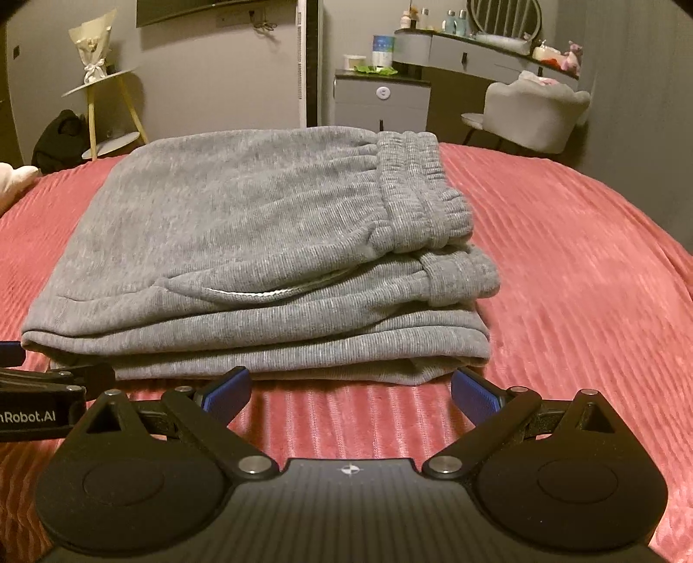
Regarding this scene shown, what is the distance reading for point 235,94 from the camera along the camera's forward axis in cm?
146.8

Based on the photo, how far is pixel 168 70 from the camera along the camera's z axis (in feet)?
4.237

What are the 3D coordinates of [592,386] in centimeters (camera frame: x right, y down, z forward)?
(16.1, 6.1, 16.7)

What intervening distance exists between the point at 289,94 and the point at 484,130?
1052 mm

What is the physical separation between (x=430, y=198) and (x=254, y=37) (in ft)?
5.847

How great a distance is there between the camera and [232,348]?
0.524ft

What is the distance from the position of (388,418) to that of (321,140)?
21.4 cm

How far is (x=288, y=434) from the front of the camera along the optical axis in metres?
0.150

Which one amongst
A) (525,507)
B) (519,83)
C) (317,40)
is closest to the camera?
(525,507)

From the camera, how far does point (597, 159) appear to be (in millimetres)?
1039

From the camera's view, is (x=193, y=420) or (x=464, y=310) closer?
(x=193, y=420)

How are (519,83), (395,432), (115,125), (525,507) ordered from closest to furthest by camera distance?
1. (525,507)
2. (395,432)
3. (519,83)
4. (115,125)

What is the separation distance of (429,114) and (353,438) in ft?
4.770

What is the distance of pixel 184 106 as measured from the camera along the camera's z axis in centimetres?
146.7

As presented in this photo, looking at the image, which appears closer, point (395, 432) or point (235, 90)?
point (395, 432)

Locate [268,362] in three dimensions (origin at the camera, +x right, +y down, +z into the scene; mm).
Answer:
(-43, 34, 158)

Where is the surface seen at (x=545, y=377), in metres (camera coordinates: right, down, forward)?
(0.123, 0.053, 0.175)

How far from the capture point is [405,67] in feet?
3.919

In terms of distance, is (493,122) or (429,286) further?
(493,122)

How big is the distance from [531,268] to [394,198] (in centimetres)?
15.5

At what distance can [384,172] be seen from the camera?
8.43 inches

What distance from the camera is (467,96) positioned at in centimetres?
116.9

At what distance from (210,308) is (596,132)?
5.361 ft
